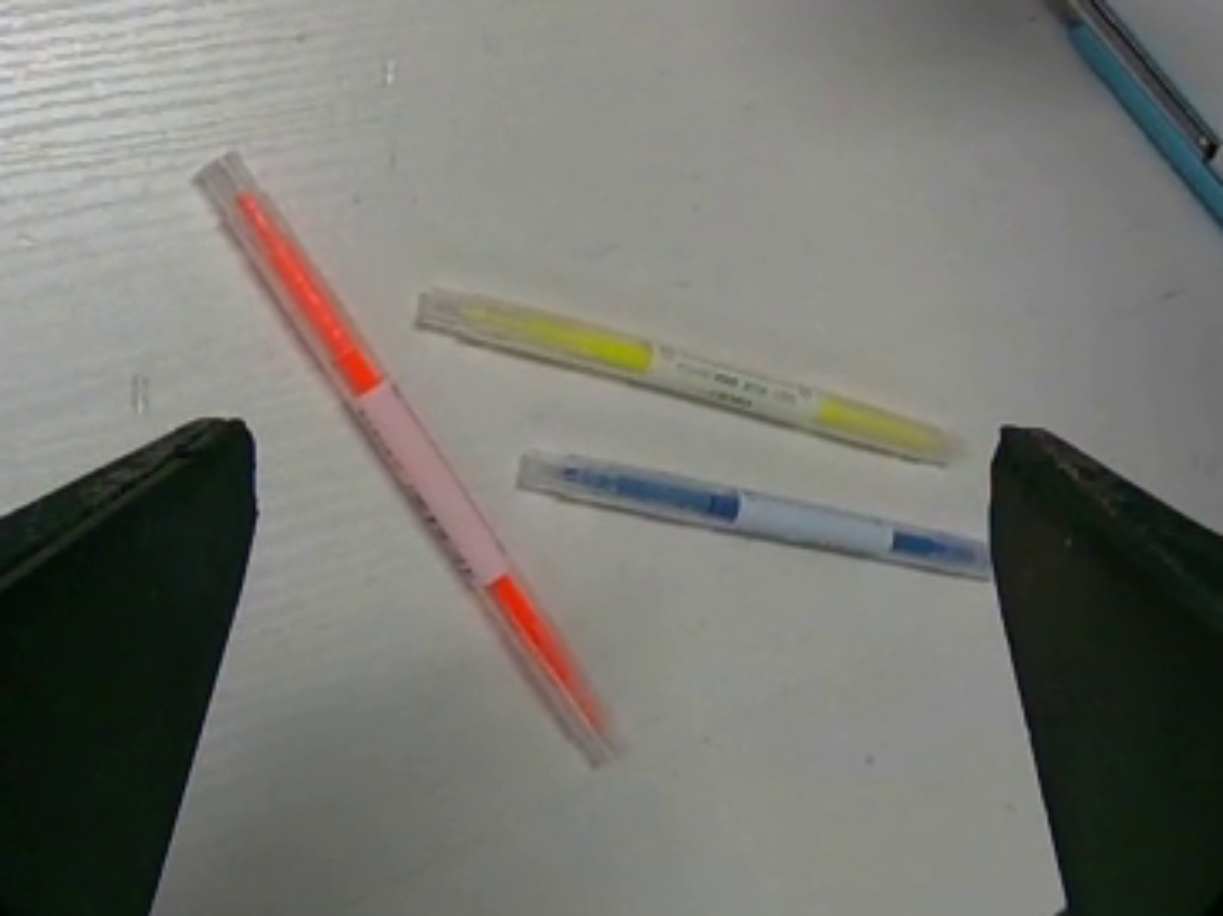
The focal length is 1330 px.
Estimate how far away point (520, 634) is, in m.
0.283
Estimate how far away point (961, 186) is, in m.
0.364
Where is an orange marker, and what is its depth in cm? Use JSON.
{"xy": [375, 402], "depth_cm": 26.8}
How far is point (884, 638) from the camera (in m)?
0.339
